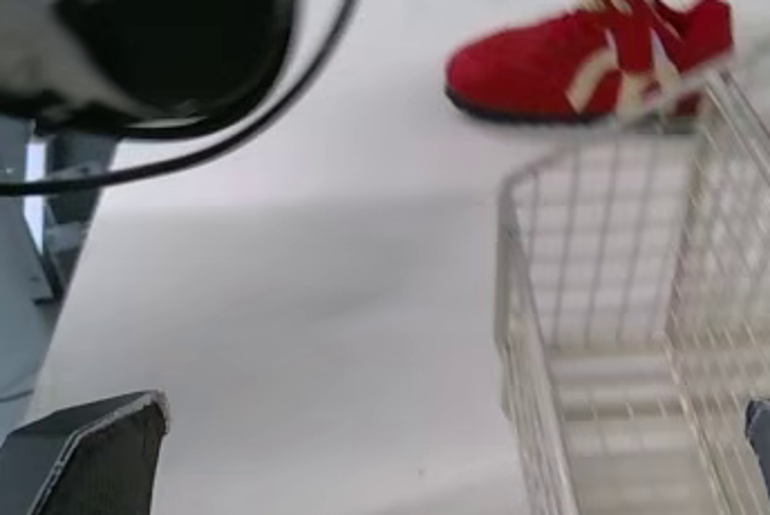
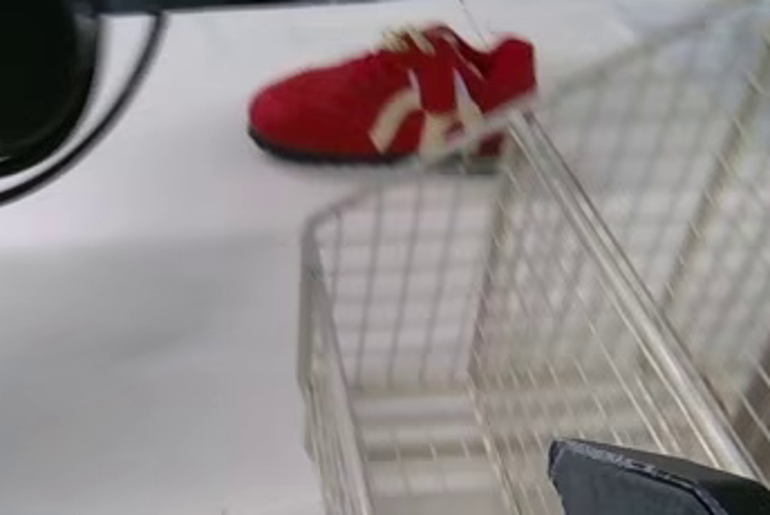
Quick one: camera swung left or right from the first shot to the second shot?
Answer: right
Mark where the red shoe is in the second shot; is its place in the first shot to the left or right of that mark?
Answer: right
